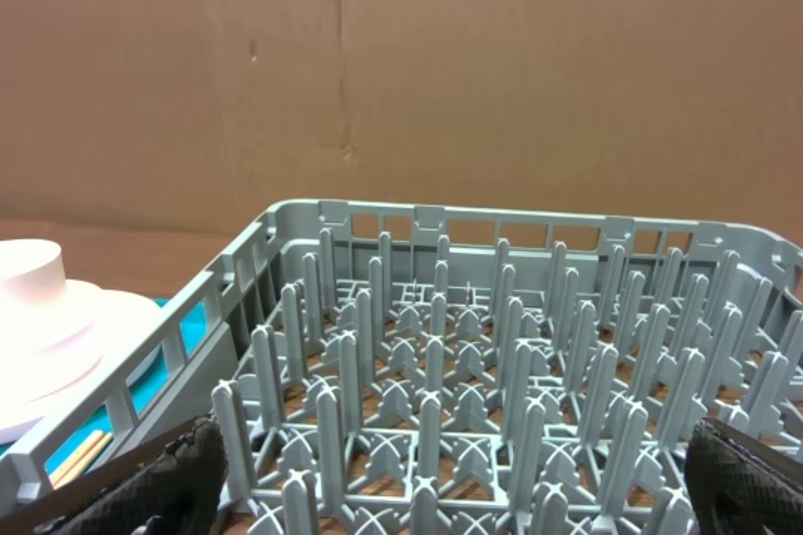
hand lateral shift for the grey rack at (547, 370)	right: 7.5 centimeters
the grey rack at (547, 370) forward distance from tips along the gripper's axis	25.3 centimeters
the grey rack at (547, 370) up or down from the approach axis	down
